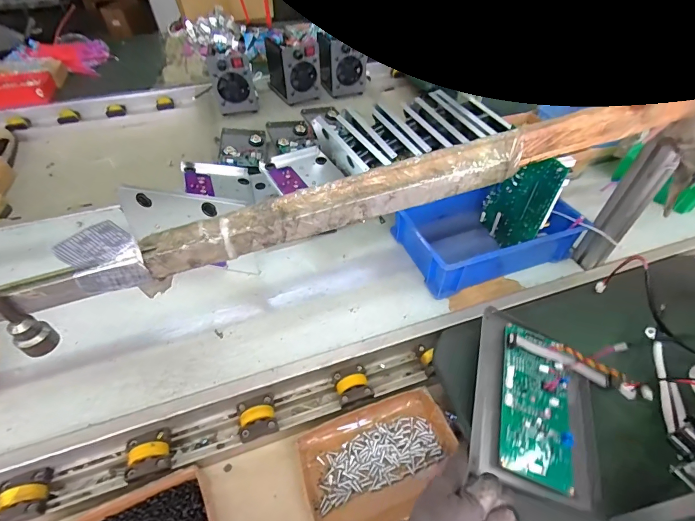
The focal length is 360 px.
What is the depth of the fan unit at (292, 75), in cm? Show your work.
Endpoints: (292, 45), (292, 105)
True size ~ 19.2 cm
Apparent size = 105 - 45 = 60 px
Depth = focal length * true size / apparent size = 360 * 19.2 / 60 = 115.2 cm
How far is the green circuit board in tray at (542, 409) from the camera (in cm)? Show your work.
Endpoints: (486, 308), (603, 520)
True size ~ 32.0 cm
Apparent size = sqrt((603 - 486)**2 + (520 - 308)**2) = 242 px
Depth = focal length * true size / apparent size = 360 * 32.0 / 242 = 47.6 cm
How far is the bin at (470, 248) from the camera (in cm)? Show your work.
Endpoints: (424, 281), (583, 229)
True size ~ 31.7 cm
Apparent size = sqrt((583 - 424)**2 + (281 - 229)**2) = 167 px
Depth = focal length * true size / apparent size = 360 * 31.7 / 167 = 68.3 cm
